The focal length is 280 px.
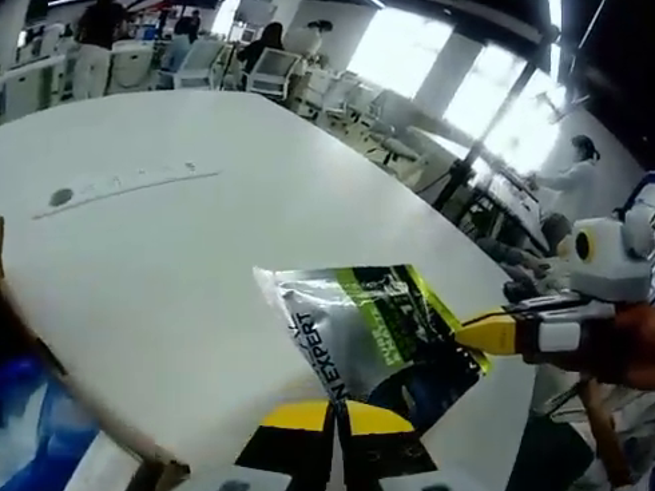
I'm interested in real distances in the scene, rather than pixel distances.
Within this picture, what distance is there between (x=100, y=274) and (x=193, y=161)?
10.38 inches

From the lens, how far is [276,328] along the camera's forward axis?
9.60 inches

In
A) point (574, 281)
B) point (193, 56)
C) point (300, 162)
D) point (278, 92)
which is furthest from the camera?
point (278, 92)

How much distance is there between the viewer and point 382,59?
3.707 meters

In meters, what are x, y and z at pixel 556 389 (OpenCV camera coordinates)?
(0.787, 0.475, 0.628)

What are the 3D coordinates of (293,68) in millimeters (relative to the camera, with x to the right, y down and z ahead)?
(-363, -1822, 2477)

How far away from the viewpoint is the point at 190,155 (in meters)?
0.424

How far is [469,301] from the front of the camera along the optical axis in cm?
39.8

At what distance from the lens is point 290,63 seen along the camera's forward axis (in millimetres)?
2385

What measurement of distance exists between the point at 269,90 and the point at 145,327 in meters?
2.856

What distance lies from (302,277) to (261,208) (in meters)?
0.245

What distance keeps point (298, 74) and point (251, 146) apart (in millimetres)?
2758

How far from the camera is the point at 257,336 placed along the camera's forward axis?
0.230m

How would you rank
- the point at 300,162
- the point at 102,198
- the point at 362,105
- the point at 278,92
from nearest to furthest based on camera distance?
1. the point at 102,198
2. the point at 300,162
3. the point at 278,92
4. the point at 362,105

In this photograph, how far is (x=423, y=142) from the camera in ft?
6.382

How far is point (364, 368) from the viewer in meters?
0.141

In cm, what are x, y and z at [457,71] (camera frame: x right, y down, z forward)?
(181.1, -254.6, 316.8)

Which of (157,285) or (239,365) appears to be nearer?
(239,365)

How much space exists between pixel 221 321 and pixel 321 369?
5.39 inches

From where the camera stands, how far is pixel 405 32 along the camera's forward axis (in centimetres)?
334.4

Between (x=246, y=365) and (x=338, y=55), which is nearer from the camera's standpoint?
(x=246, y=365)

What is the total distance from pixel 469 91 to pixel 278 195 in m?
4.031

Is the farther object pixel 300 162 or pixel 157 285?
pixel 300 162
